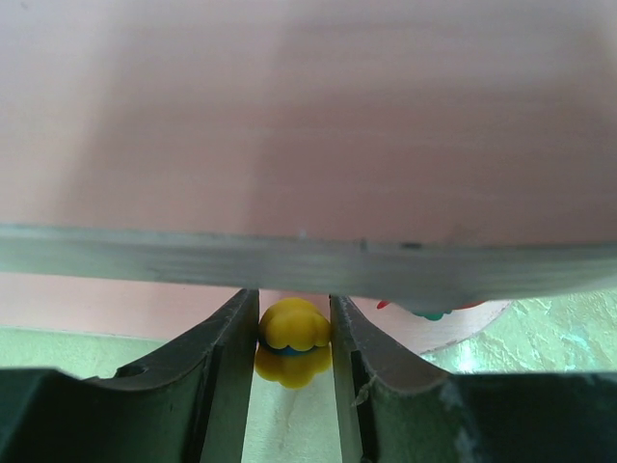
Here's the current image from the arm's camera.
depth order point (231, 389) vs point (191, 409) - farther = point (231, 389)
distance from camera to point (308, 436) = 19 centimeters
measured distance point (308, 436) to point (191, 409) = 15 centimeters
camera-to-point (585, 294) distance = 21 centimeters
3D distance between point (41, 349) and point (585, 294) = 32 centimeters
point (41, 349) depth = 22 centimeters
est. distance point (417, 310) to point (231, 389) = 11 centimeters
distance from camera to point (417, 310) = 18 centimeters
